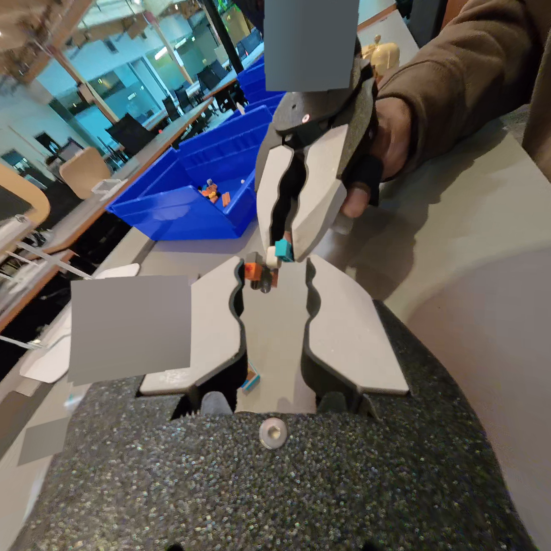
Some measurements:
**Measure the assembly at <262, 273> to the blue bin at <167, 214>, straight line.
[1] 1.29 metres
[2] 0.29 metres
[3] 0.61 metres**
2

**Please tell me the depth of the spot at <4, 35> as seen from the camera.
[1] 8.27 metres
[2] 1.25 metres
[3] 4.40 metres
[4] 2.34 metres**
3

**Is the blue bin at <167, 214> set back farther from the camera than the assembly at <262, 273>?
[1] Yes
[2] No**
1

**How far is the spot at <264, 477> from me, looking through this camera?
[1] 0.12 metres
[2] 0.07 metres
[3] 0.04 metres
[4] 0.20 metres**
3

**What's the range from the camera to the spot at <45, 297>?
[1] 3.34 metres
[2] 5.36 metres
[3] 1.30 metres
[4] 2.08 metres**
3

